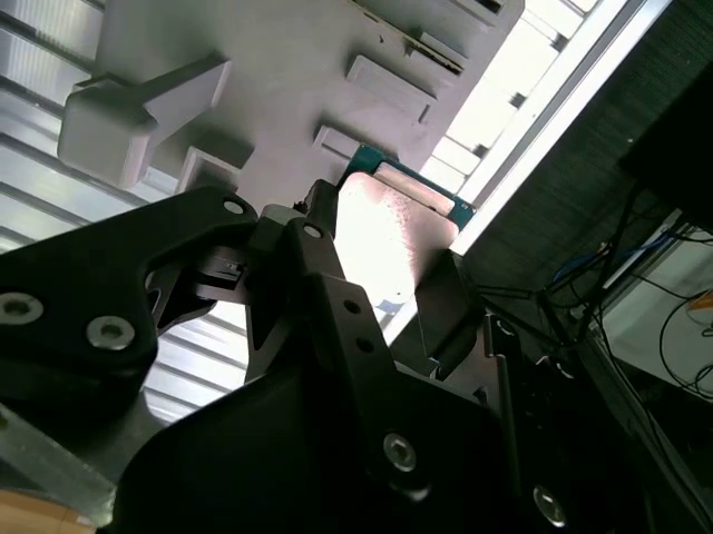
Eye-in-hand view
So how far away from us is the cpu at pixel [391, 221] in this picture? Estimated at 14.7 cm.
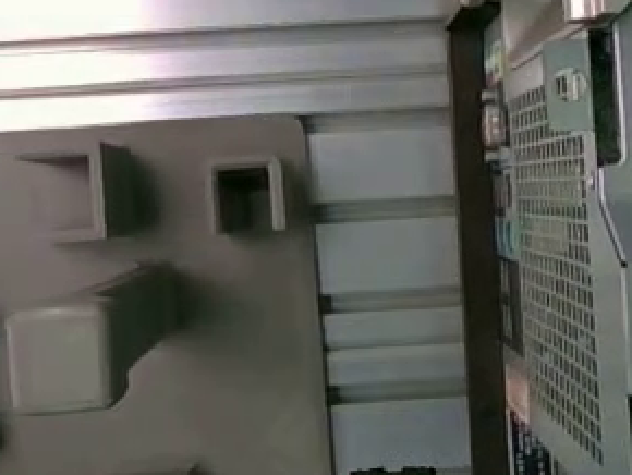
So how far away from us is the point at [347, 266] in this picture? Estimated at 38.1 cm.
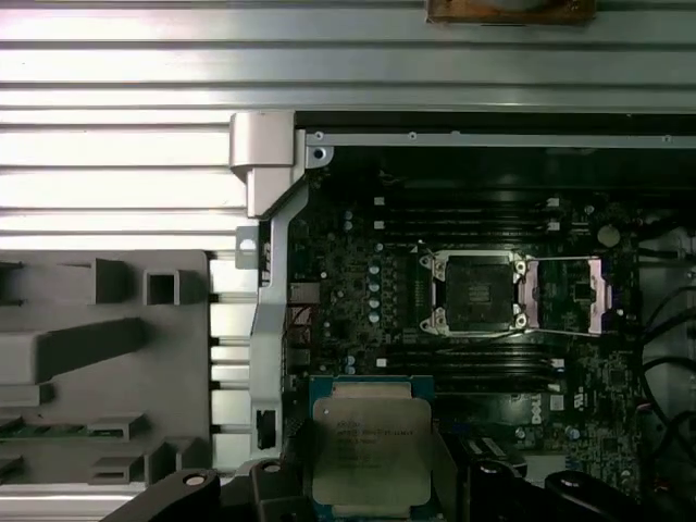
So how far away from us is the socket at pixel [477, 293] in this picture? Estimated at 37.4 cm.
